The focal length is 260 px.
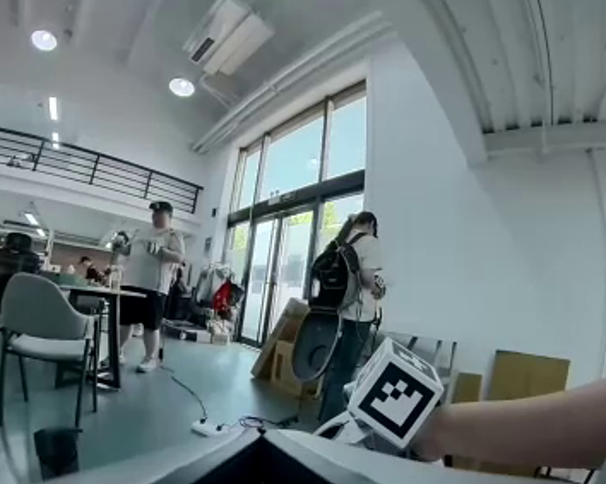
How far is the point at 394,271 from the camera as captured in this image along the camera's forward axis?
269.0 cm

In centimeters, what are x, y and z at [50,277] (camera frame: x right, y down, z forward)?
(-156.5, 14.2, 115.7)

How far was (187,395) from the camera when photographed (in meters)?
1.624

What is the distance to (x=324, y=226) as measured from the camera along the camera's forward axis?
3.949 metres

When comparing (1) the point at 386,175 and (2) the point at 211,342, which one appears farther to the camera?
(2) the point at 211,342

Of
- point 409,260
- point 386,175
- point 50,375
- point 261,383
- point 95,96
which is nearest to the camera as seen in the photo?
point 50,375

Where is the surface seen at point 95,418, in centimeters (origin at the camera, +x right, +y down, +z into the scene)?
(-116.9, 96.0, 94.1)

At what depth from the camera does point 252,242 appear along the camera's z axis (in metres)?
4.987

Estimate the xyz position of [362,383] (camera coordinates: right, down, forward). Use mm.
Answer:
(57, 124, 208)

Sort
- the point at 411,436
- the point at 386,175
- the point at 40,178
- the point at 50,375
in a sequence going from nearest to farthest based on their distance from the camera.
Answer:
the point at 411,436, the point at 50,375, the point at 386,175, the point at 40,178

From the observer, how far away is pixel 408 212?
9.057 ft

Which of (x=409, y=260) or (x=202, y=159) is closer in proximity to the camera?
(x=409, y=260)

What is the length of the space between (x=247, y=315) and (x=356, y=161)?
318.5 cm

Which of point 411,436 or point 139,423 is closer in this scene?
point 411,436

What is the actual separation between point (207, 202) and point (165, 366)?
15.006 feet

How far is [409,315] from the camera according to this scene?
2.441m

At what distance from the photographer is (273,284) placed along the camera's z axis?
169.88 inches

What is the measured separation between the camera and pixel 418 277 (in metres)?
2.504

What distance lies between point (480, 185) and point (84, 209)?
21.599ft

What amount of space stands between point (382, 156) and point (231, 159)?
3913 millimetres

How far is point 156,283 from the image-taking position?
86.01 inches

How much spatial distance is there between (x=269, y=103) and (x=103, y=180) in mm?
3861

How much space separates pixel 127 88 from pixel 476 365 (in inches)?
306.80
